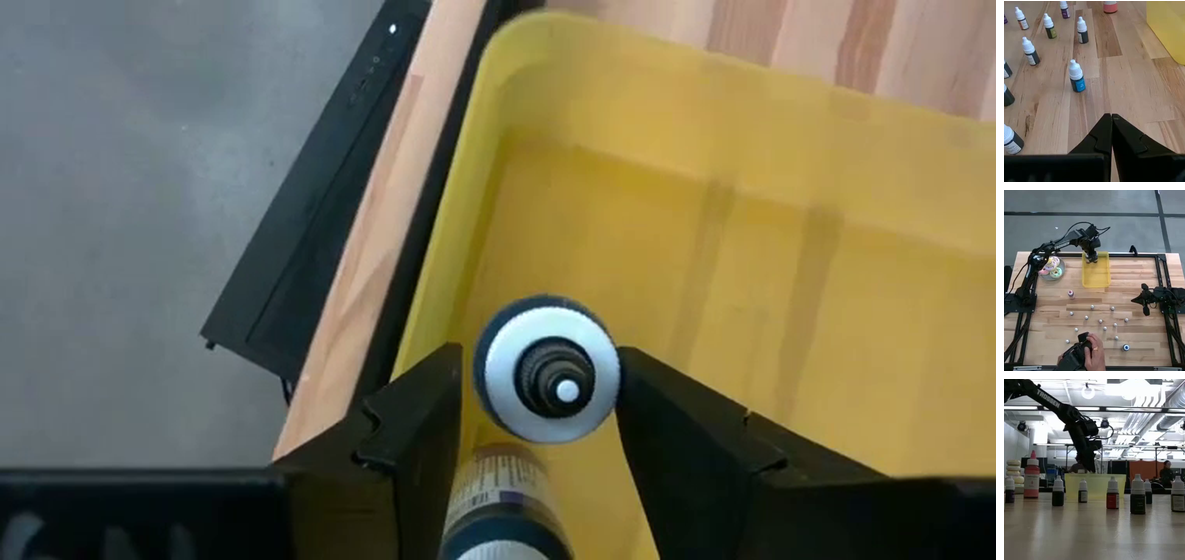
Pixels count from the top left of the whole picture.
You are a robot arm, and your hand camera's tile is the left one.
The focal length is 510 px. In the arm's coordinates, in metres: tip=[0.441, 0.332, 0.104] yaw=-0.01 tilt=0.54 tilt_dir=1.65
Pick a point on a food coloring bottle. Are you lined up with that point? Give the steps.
Food coloring bottle: pixel (543, 373)
Spot straight below the gripper: (548, 372)
Gap right in the picture ≈ -0.002 m
Gap up in the picture ≈ 0.000 m
Picture right, in the arm's axes = (cos(yaw), sin(yaw)) = (cos(-0.01), sin(-0.01)) = (1.000, -0.010)
Picture up, in the arm's axes = (-sin(yaw), cos(yaw)) = (0.010, 1.000)
Move = gap right × picture right + gap up × picture up = -0.002 × (1.000, -0.010) + 0.000 × (0.010, 1.000) = (-0.002, 0.000) m
New position = tip + move = (0.441, 0.332) + (-0.002, 0.000) = (0.439, 0.332) m
Distance to move = √((-0.002)² + 0.000²) = 0.002 m
Lined up (within 0.02 m)? 0.002 < 0.02, so yes
